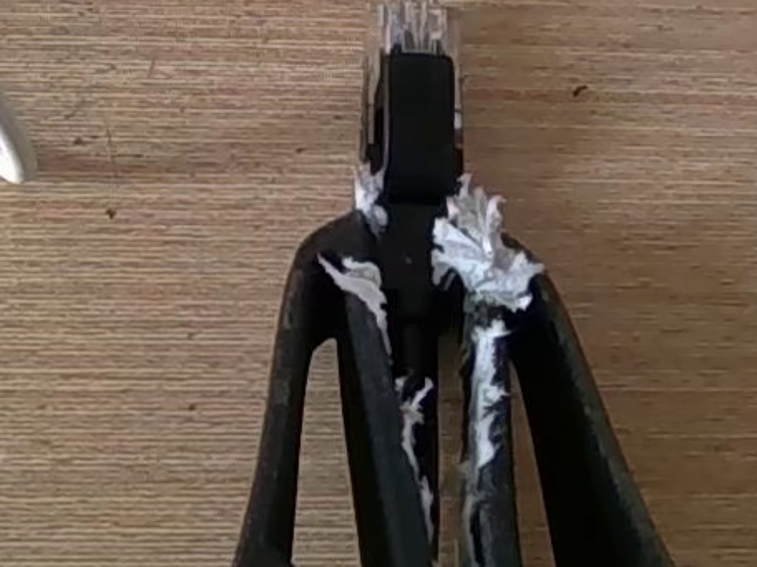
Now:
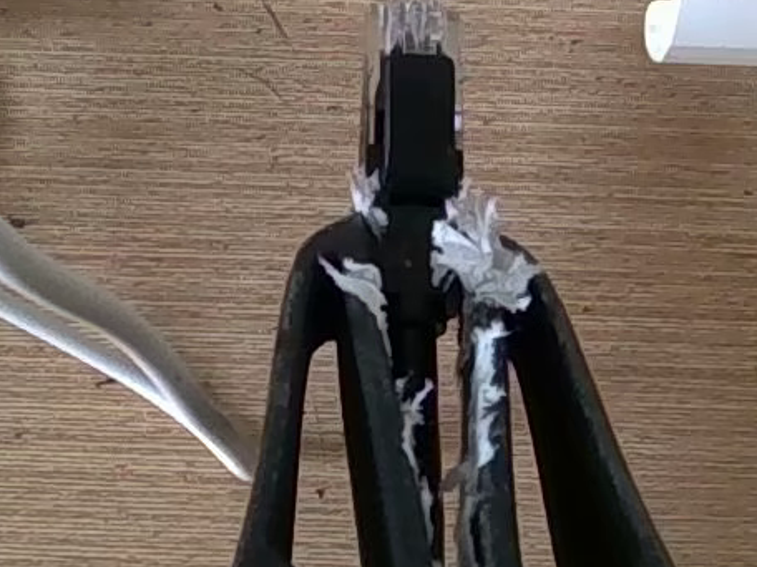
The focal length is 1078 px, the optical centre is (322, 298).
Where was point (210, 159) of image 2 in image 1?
out of view
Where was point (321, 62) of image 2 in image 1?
out of view
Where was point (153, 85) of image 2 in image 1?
out of view
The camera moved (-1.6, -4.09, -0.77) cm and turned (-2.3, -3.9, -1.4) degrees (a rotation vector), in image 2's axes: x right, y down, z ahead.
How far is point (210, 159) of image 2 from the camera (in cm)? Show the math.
Same point in image 1: out of view, so can't triangulate
Depth by eye ~ 15.3 cm
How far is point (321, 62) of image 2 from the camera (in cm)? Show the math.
Same point in image 1: out of view, so can't triangulate
Depth by eye ~ 15.8 cm
